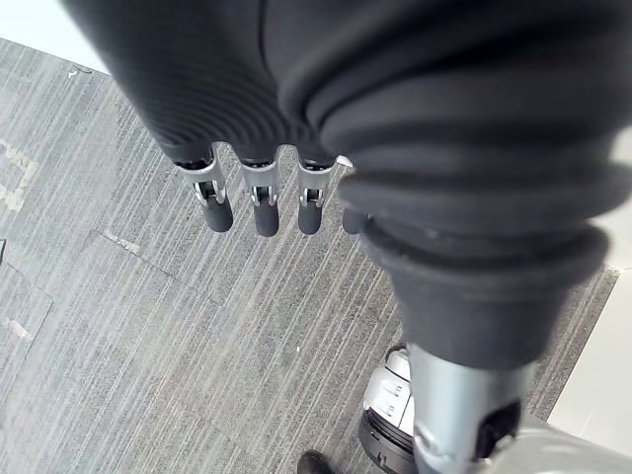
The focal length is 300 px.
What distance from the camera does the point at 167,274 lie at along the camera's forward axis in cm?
62.7

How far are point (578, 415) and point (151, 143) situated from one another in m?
0.936

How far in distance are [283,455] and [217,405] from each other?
155mm

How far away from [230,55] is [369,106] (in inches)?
1.32

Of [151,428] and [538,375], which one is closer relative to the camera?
[538,375]

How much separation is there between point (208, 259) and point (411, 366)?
1.885 feet

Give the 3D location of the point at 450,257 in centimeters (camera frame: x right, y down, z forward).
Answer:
(2.9, 0.3, 6.9)

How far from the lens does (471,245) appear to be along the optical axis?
6.7 cm

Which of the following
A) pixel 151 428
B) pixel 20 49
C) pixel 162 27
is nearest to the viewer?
pixel 162 27

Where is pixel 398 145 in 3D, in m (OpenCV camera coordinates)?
(0.016, -0.021, 0.064)

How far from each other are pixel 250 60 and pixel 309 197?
0.111 metres

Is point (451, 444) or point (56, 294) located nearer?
point (451, 444)

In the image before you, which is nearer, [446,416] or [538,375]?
[446,416]

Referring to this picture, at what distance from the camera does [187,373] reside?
1.962 ft

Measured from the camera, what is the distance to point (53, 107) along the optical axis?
736 mm

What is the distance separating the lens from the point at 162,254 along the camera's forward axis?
633 millimetres

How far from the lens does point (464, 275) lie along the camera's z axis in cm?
6.8

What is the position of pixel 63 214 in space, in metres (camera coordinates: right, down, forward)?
(-0.612, -0.072, 0.701)

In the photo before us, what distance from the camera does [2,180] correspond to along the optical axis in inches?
29.76

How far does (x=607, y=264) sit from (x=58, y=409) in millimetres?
1147

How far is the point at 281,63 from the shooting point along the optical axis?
0.213 ft

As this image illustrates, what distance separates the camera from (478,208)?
0.062 meters

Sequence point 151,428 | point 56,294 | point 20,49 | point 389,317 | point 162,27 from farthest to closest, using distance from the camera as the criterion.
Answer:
point 20,49 > point 56,294 > point 151,428 > point 389,317 > point 162,27
